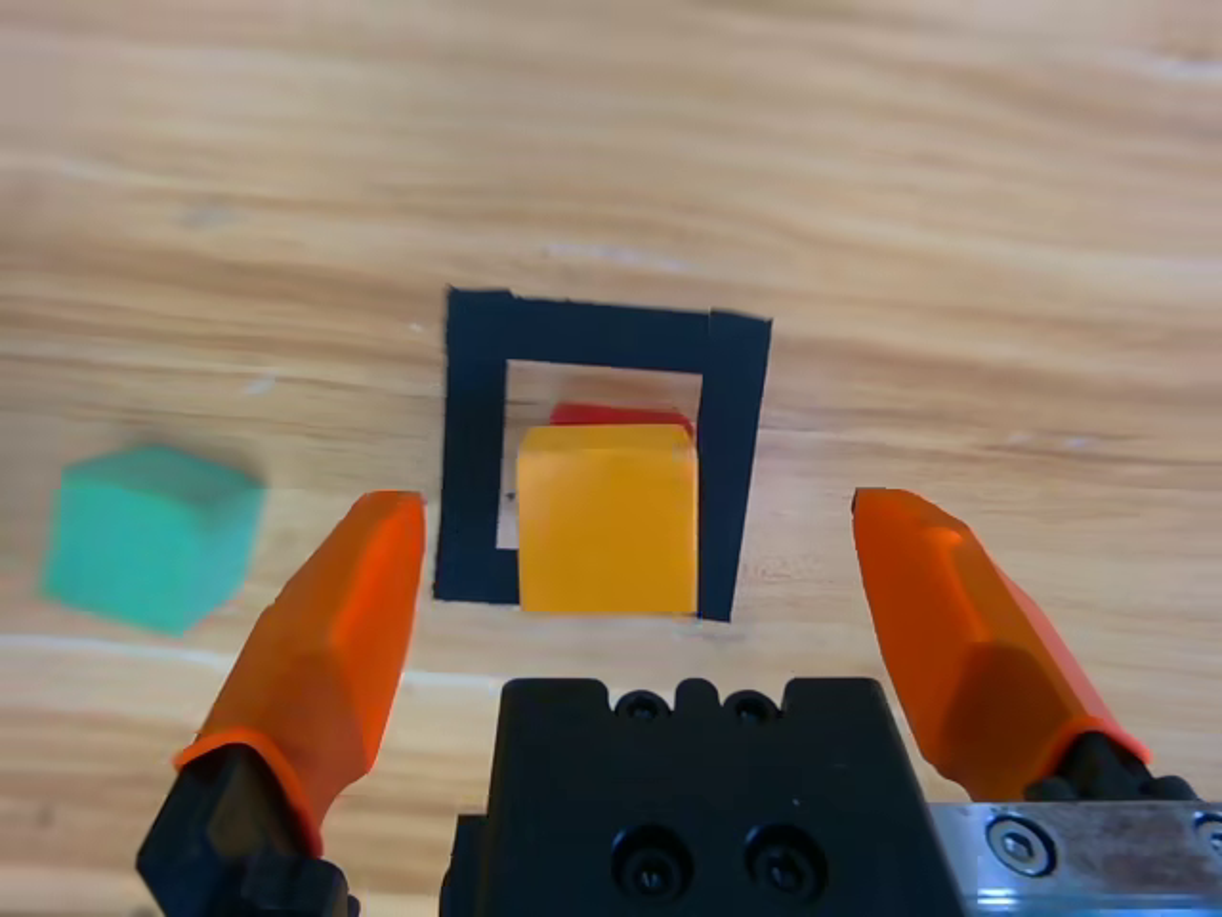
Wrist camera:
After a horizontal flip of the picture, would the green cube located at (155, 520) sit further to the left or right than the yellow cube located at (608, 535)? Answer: Right
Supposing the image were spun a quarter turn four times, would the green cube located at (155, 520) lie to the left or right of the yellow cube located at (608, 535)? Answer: Left
